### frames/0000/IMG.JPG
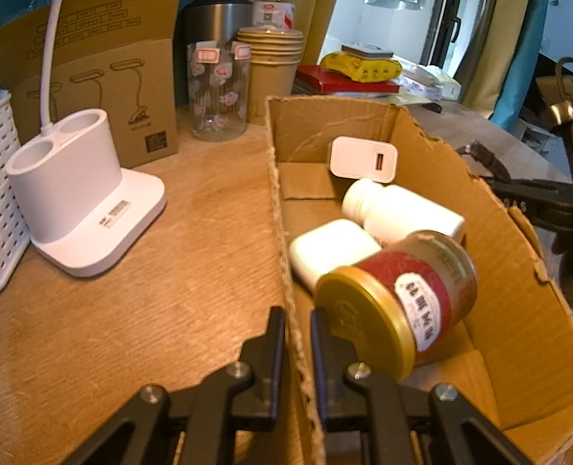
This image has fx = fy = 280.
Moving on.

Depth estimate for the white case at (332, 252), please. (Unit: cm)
15

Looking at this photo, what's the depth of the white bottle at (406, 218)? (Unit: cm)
15

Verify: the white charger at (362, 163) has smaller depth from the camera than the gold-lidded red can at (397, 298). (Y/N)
N

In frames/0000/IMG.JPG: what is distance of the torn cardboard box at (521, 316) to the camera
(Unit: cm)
10

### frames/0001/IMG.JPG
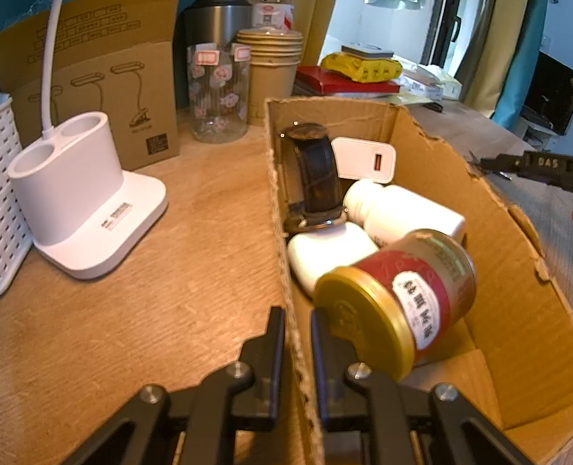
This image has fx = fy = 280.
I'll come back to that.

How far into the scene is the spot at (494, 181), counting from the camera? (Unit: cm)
29

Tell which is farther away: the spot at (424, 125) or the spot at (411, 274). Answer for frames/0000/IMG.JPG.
spot at (424, 125)

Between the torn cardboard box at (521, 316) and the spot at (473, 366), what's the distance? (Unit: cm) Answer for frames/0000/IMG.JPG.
4

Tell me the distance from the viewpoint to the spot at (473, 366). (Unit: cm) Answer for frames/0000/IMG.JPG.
12

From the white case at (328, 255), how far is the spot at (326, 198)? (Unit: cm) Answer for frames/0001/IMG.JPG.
3

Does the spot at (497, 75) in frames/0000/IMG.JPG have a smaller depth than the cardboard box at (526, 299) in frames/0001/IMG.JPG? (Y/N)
N

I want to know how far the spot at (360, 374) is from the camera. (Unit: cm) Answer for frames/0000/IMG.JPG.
7

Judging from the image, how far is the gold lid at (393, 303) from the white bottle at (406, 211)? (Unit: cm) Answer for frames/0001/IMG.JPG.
8

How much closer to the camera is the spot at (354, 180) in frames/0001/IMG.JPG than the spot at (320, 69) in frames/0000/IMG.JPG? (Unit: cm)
22

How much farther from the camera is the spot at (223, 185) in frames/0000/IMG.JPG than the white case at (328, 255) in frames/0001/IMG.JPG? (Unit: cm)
8

